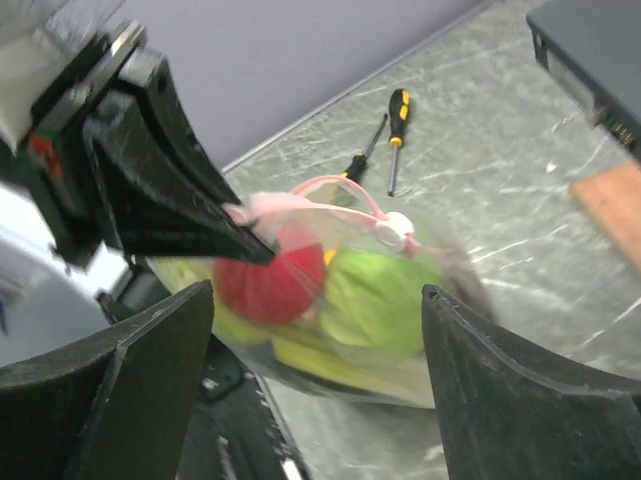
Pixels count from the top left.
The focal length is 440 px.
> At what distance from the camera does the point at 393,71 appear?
Looks like 729 mm.
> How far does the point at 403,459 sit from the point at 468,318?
That's roughly 358 mm.
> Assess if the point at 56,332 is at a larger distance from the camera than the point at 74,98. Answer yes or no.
Yes
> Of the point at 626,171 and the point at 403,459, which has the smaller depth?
Closer: the point at 403,459
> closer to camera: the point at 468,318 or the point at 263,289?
The point at 468,318 is closer to the camera.
